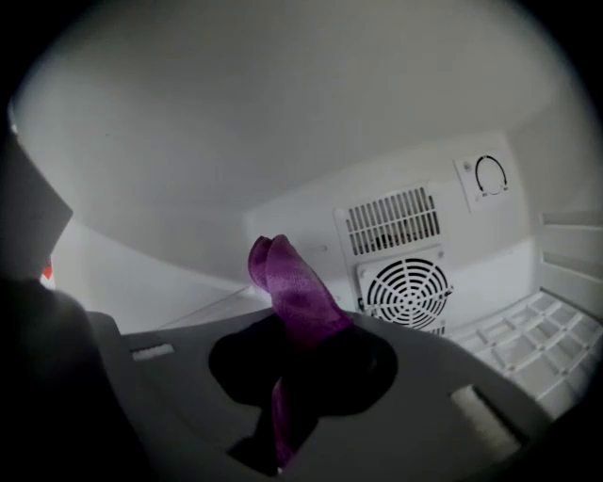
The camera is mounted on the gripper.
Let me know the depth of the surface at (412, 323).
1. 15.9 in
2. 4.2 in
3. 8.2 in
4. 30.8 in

2. 4.2 in

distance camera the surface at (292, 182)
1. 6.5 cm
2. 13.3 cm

2. 13.3 cm

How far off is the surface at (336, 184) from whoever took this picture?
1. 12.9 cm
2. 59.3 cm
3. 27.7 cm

1. 12.9 cm

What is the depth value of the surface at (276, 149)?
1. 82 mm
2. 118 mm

1. 82 mm

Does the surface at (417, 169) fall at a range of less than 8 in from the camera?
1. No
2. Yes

2. Yes

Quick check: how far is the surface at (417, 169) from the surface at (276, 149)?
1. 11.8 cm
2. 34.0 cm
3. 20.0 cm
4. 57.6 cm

1. 11.8 cm

